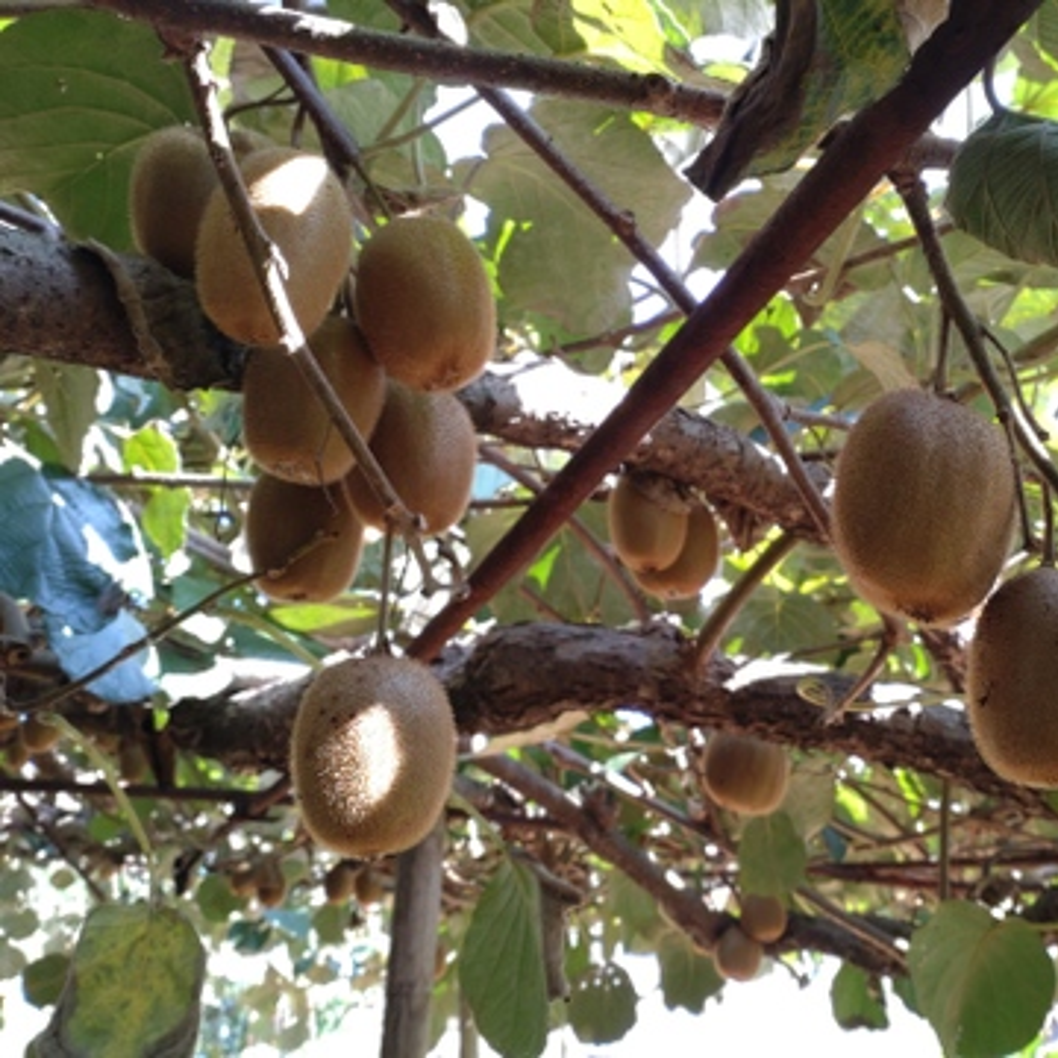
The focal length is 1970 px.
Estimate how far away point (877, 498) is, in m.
0.57
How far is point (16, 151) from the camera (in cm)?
74.9
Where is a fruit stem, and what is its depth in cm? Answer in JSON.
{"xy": [1033, 436], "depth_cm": 56.0}
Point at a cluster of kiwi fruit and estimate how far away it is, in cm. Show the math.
Location: (354, 351)
Edge pixels: (242, 139), (430, 533)
Apparent size = sqrt((430 - 242)^2 + (533 - 139)^2) = 437 px
True size ≈ 14.9 cm
Distance from the camera = focal length * true size / apparent size = 1970 * 14.9 / 437 = 67.2 cm
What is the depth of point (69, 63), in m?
0.73
